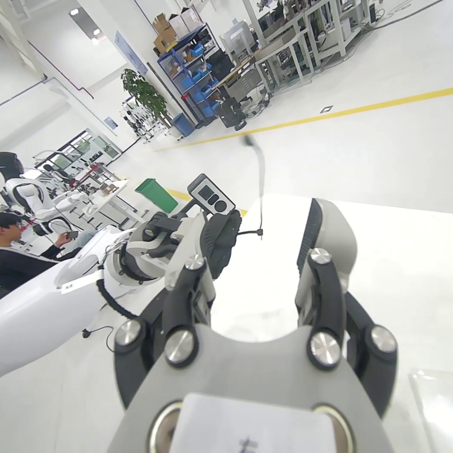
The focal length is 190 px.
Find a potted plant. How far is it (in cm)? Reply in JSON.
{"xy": [135, 85], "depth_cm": 431.4}
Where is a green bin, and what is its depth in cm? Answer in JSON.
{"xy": [150, 189], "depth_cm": 237.5}
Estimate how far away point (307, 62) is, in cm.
316.3
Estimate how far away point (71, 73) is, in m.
4.872
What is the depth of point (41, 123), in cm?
474.0
